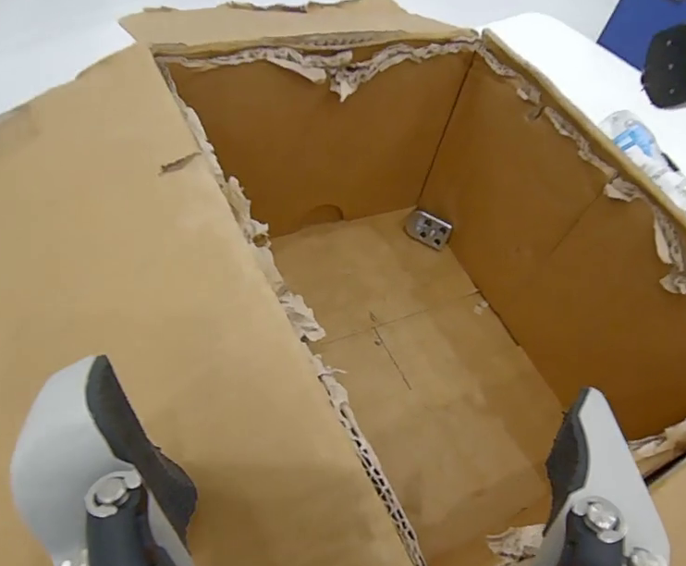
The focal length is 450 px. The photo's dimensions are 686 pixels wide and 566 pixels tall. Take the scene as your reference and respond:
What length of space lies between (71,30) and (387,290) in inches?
74.37

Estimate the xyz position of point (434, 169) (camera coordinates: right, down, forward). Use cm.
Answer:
(8.8, -10.6, 44.5)

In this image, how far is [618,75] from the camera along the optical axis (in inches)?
29.59

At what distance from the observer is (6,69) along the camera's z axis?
1.526m

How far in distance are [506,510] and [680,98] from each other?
32.8cm

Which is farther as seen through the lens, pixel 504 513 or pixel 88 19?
pixel 88 19

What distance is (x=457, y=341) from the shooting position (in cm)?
37.4

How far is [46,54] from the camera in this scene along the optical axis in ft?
5.278

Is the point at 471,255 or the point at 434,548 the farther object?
the point at 471,255

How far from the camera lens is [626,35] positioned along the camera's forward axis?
100.6 centimetres

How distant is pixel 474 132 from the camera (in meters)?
0.401

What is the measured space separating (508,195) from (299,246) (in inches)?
7.21

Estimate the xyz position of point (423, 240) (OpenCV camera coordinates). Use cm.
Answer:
(7.8, -4.0, 44.1)

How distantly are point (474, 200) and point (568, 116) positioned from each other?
10.1 centimetres

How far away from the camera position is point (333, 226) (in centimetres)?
43.6

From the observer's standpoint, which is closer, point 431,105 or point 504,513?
point 504,513

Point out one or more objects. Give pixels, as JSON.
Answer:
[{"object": "box", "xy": [518, 150]}, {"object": "clear plastic bottle", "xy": [658, 172]}]

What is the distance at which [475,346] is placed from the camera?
1.222 ft
